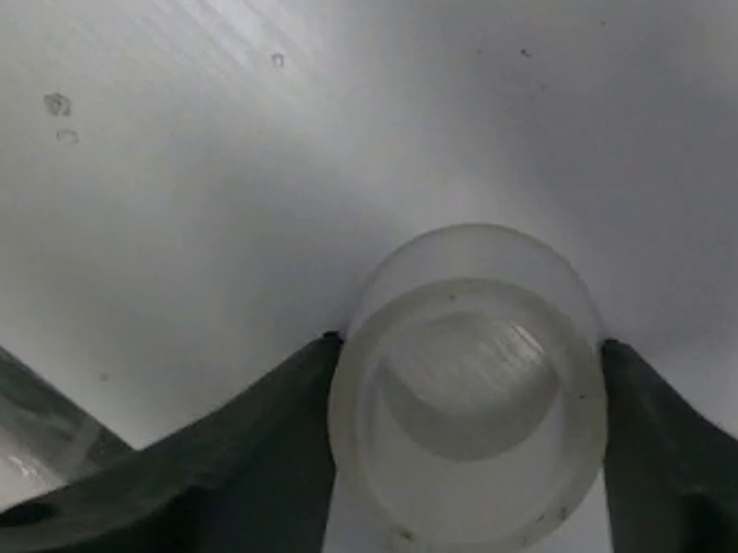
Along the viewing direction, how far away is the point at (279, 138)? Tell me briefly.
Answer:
Somewhere near 5.3 inches.
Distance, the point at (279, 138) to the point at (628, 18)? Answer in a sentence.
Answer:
They're about 2.2 inches apart.
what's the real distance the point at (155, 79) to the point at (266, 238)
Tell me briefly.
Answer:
Roughly 1.2 inches in a straight line.
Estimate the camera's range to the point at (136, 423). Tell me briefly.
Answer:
6.6 inches from the camera.
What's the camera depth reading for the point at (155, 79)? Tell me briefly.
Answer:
5.2 inches or so.
